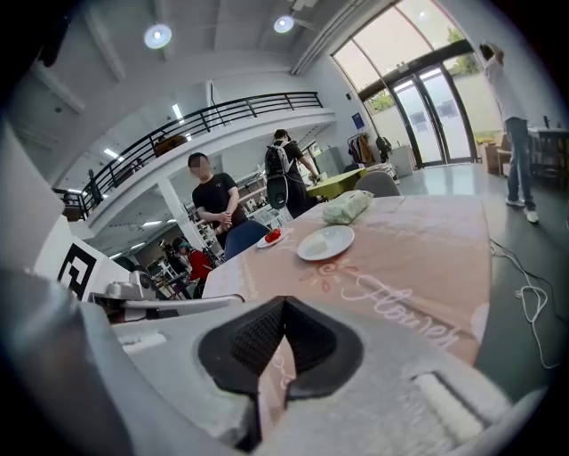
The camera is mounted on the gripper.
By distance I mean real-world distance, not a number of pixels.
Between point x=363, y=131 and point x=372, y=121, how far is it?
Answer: 0.40 meters
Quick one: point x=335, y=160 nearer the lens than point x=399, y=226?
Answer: no
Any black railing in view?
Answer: yes
